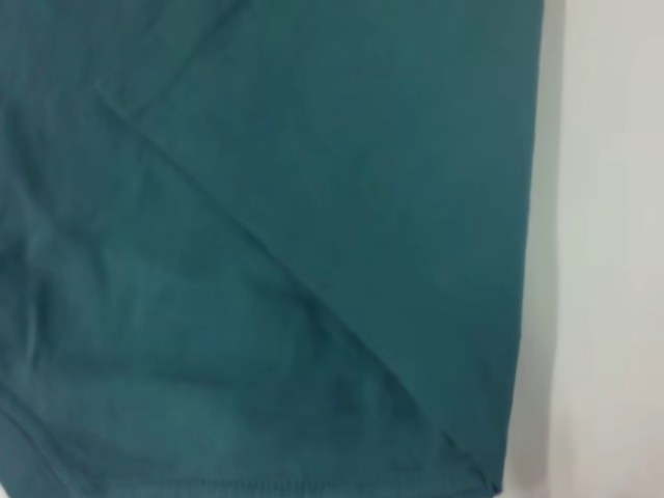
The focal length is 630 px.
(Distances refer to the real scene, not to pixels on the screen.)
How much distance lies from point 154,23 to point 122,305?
11.5cm

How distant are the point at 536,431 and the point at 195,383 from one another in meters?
0.12

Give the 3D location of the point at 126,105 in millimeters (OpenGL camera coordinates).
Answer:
(-87, 59, -259)

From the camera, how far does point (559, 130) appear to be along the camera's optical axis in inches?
8.64

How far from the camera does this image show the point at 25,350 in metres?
0.25

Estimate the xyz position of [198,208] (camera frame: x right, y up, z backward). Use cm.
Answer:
(-5.5, 1.7, -24.8)

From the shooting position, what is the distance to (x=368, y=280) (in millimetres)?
225

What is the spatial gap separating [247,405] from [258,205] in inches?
2.91

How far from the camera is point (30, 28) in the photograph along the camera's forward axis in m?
0.27

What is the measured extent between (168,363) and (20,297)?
2.73 inches

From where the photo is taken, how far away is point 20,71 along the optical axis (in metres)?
0.27

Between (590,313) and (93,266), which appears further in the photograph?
(93,266)

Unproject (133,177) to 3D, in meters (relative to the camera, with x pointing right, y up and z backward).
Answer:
(-0.083, 0.029, -0.255)

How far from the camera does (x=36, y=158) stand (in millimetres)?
263

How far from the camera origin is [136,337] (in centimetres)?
24.1

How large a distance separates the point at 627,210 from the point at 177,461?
0.599 ft

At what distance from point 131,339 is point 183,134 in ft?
0.27

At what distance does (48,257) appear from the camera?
25.3 cm

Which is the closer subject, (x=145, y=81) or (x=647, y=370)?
(x=647, y=370)

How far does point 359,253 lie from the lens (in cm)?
22.8

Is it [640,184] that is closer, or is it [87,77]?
[640,184]
